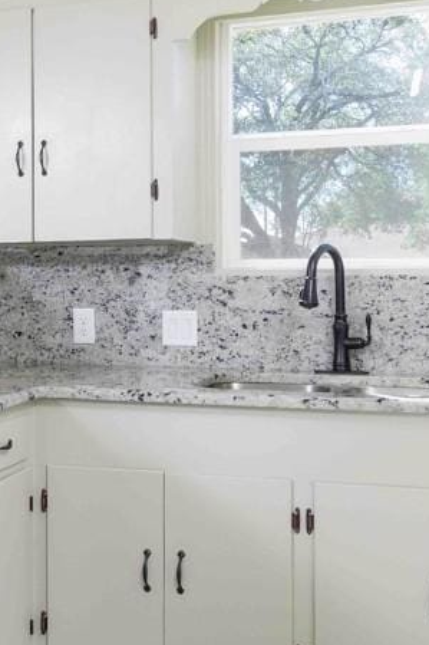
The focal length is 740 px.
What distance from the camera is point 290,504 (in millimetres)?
1981

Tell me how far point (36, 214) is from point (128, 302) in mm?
448

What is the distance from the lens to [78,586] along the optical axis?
2191mm

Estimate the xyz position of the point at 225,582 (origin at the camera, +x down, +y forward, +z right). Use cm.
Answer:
(71, 204, 3)

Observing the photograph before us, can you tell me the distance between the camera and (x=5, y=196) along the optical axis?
2517 mm

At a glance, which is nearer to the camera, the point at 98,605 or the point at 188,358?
the point at 98,605

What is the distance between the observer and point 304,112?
2.55 meters

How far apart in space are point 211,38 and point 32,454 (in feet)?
4.99

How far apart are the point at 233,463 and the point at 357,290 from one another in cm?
77

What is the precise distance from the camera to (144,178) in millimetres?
2361

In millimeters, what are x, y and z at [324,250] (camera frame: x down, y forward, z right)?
(-224, 2304, 346)

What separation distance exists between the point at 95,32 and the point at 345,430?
4.84ft

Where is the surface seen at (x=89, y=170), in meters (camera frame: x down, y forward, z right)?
(-0.49, 2.42, -0.40)

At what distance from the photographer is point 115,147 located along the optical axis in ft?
7.83

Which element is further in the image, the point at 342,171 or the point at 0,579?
the point at 342,171

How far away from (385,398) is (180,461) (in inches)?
23.6

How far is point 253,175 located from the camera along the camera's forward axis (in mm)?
2607

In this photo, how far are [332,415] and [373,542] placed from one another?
345 mm

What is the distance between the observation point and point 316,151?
253 cm

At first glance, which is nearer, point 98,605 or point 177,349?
point 98,605

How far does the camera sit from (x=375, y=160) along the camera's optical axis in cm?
247
